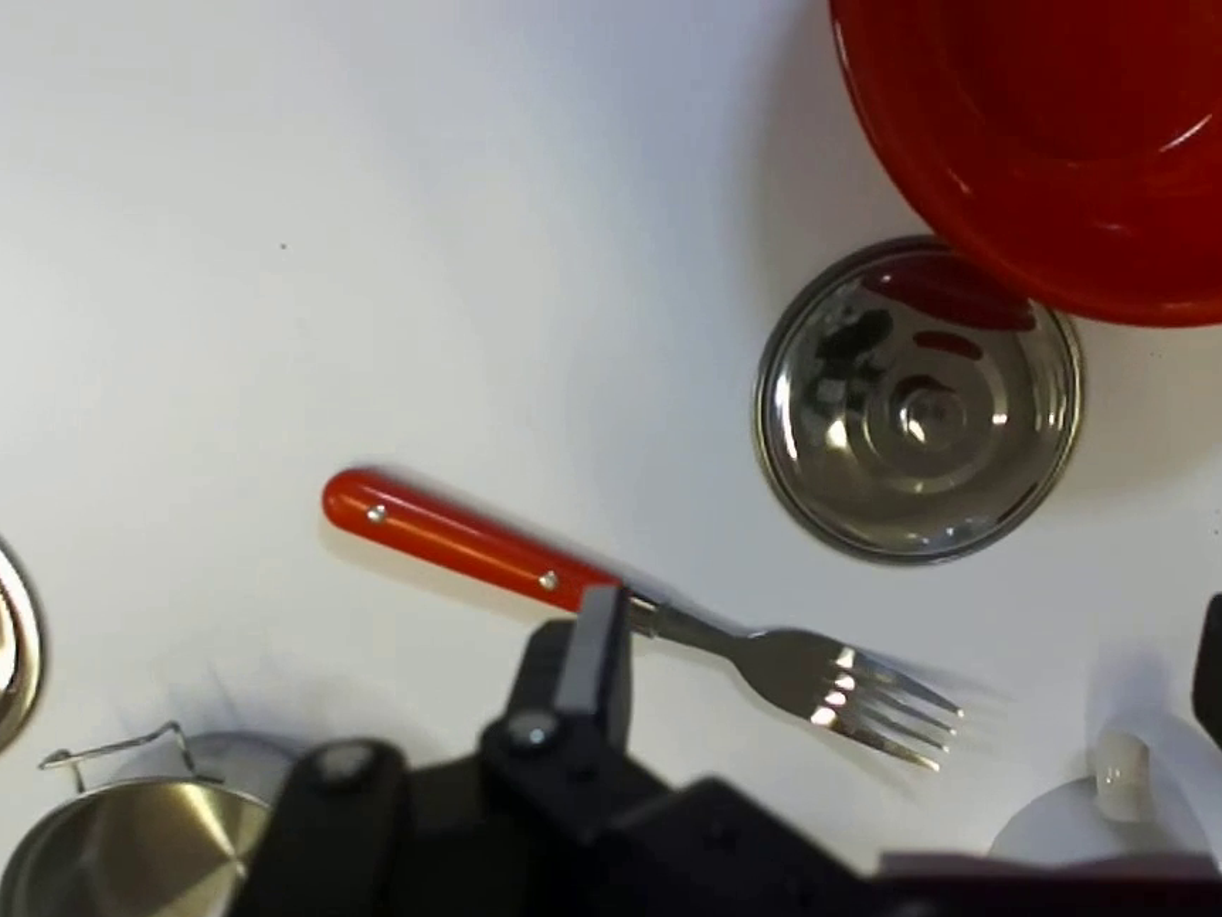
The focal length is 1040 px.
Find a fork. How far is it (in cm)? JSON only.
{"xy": [830, 682], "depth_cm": 31.7}
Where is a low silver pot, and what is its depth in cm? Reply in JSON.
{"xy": [124, 873], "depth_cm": 32.3}
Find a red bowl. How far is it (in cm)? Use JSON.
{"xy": [1175, 158], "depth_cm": 28.1}
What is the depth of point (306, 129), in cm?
27.4
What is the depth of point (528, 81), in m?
0.274
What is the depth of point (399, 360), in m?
0.291
